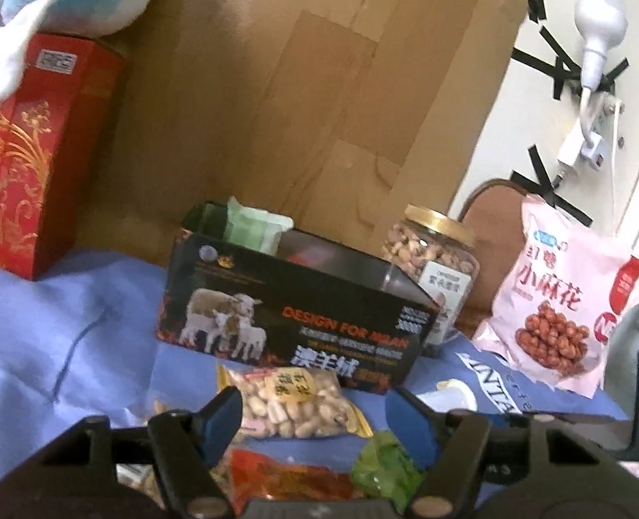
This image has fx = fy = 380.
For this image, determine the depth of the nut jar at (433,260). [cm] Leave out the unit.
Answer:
37.7
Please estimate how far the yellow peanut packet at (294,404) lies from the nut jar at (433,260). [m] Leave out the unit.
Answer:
0.227
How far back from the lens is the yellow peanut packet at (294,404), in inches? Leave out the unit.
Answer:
8.4
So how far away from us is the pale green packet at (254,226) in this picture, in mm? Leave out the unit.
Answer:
341
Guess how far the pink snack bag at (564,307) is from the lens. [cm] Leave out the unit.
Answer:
42.5
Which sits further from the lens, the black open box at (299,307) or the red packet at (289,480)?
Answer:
black open box
